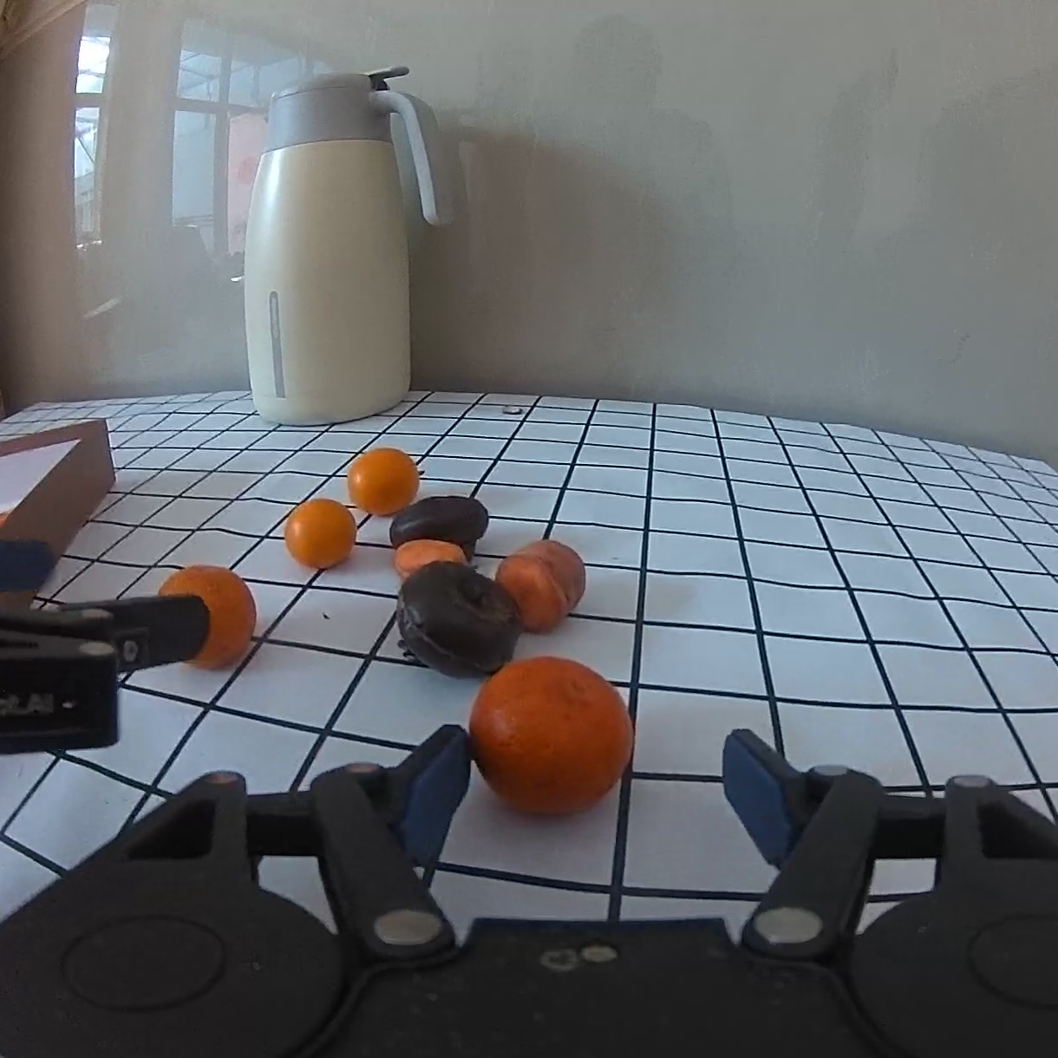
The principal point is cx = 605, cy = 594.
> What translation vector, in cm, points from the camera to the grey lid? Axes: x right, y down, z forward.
[-19.2, -34.1, 33.4]
